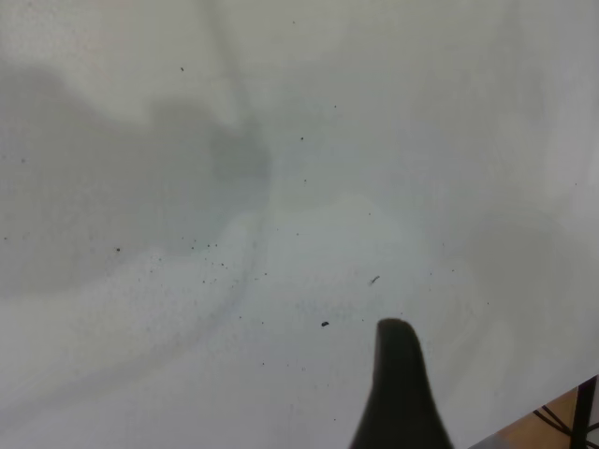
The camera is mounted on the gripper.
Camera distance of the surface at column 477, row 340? about 0.339 meters
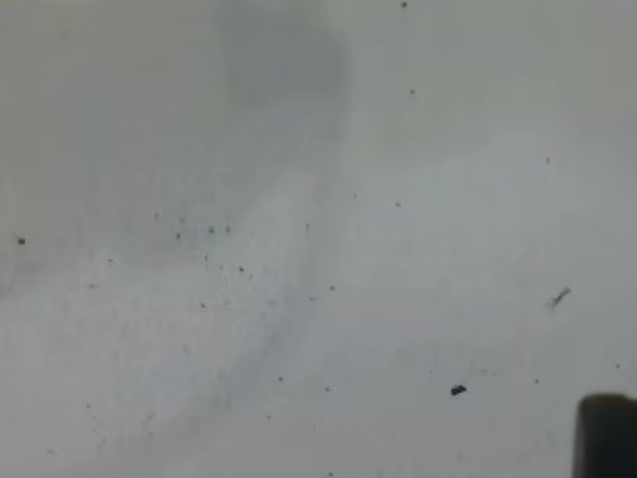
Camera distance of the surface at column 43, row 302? about 0.220 meters
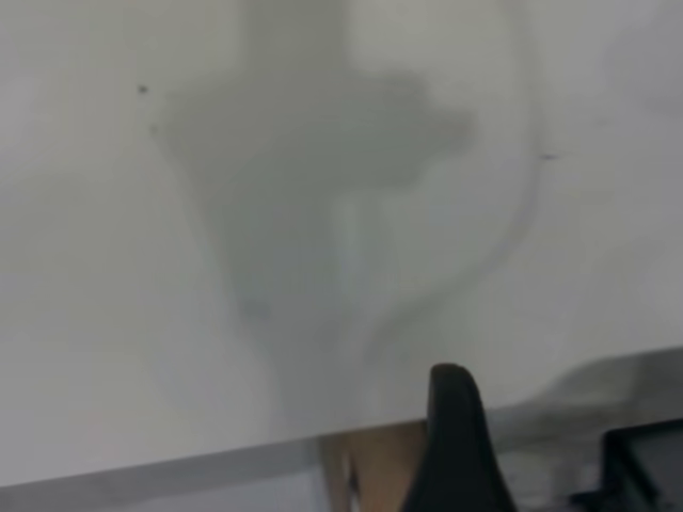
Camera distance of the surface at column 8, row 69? about 0.325 meters
